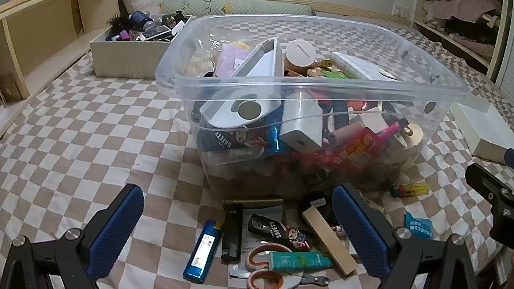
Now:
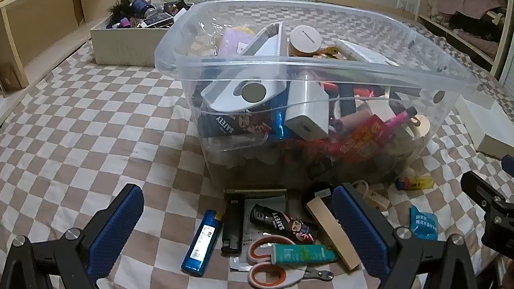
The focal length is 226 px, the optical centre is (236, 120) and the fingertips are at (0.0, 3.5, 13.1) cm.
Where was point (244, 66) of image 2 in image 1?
[240, 86]
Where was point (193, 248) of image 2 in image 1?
[194, 256]
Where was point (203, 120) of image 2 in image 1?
[202, 136]
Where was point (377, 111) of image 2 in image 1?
[369, 123]
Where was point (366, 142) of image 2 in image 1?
[358, 153]
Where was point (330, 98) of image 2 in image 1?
[323, 112]
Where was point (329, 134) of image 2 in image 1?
[323, 147]
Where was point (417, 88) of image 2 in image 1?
[409, 100]
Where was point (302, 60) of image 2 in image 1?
[296, 80]
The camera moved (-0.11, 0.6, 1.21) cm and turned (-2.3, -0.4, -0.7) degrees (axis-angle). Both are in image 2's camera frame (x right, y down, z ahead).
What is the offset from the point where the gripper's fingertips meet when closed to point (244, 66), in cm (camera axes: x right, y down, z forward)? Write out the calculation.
Match in image 1: (240, 86)
Lens distortion: too large to triangulate
Depth by eye ≈ 16.5 cm
Right of the camera ≈ 0.7 cm
Down from the camera ≈ -4.1 cm
Offset = (right, down, depth) - fingertips = (0.7, -4.1, 16.5) - (0.0, 3.5, 13.1) = (0.7, -7.6, 3.4) cm
Between the fingers? no
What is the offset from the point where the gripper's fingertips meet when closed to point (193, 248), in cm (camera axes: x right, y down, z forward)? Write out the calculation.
Match in image 1: (194, 256)
Lens distortion: too large to triangulate
Depth by eye ≈ 21.7 cm
Right of the camera ≈ -4.7 cm
Down from the camera ≈ 14.1 cm
Offset = (right, down, depth) - fingertips = (-4.7, 14.1, 21.7) - (0.0, 3.5, 13.1) = (-4.7, 10.6, 8.6) cm
Between the fingers? no
